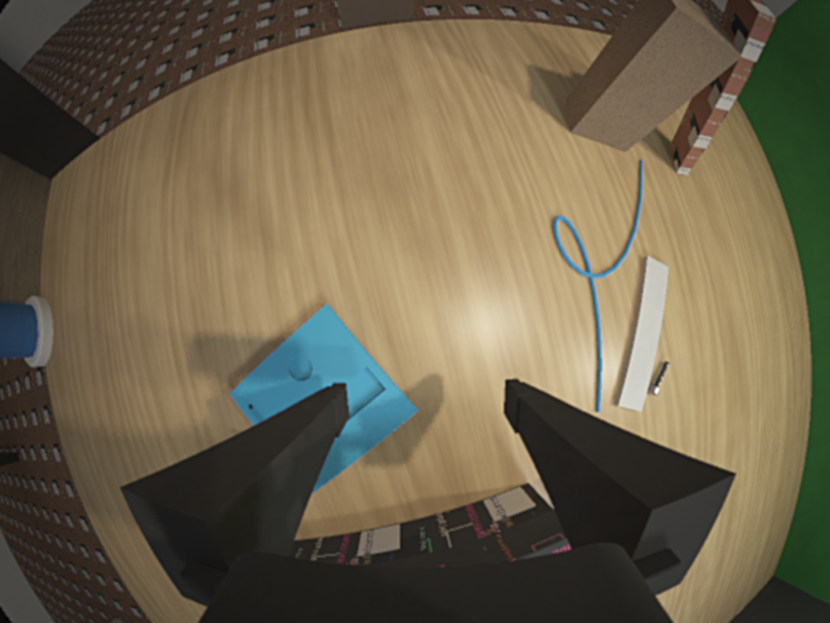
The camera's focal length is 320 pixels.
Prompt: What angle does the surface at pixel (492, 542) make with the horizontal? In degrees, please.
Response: 90

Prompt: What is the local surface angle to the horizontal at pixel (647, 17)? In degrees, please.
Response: 90

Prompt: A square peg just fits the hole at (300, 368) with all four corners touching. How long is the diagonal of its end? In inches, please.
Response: 0.8

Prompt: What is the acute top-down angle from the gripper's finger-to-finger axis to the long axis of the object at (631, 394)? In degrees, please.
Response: 72

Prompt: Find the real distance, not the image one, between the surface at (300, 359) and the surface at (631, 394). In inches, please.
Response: 11.1

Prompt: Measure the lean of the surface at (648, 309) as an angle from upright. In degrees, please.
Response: 88

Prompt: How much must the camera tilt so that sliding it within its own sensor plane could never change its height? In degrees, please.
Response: 5

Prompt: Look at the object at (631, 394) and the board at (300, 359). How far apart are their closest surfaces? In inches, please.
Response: 6.9

